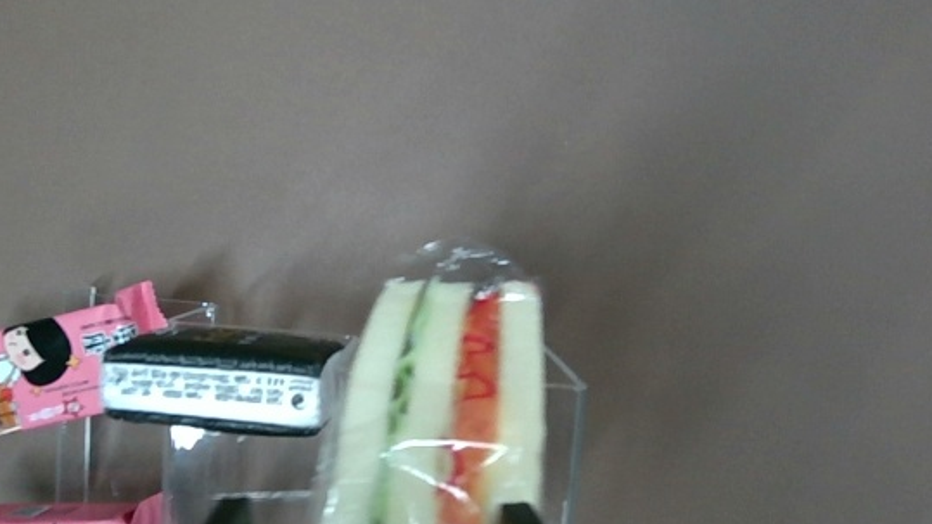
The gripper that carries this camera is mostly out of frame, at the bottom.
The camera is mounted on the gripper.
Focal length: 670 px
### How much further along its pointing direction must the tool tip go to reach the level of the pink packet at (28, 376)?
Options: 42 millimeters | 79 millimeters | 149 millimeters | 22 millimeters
149 millimeters

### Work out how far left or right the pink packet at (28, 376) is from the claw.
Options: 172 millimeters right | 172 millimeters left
172 millimeters left

